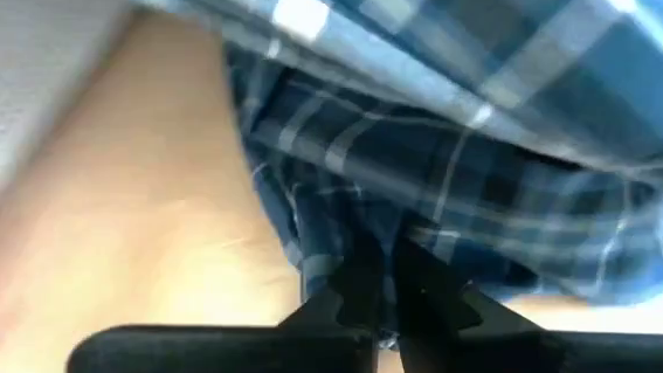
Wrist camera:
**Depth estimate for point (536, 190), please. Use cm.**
It's about 10.6 cm away.

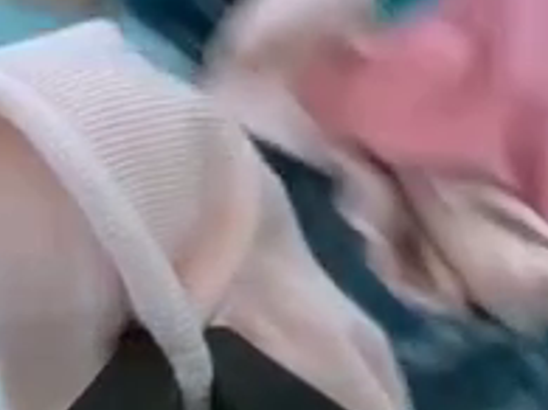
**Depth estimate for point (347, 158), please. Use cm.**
It's about 29.6 cm away.

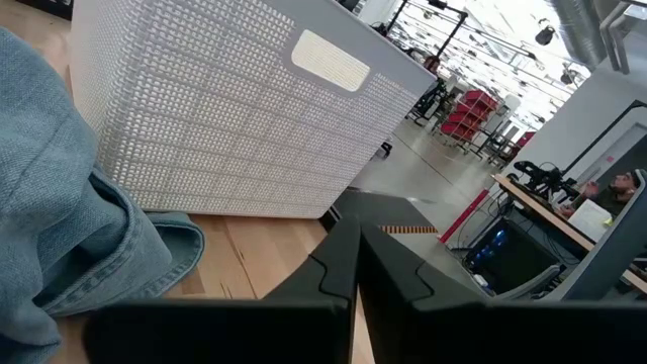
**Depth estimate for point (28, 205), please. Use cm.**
It's about 12.7 cm away.

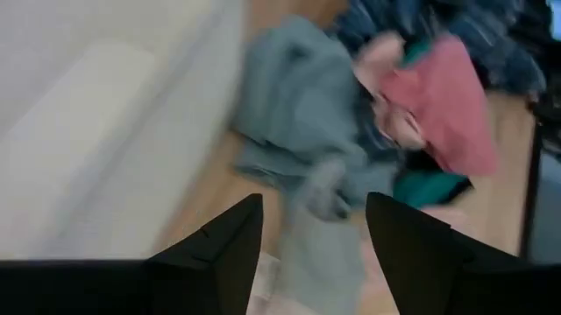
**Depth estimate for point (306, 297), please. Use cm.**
It's about 35.0 cm away.

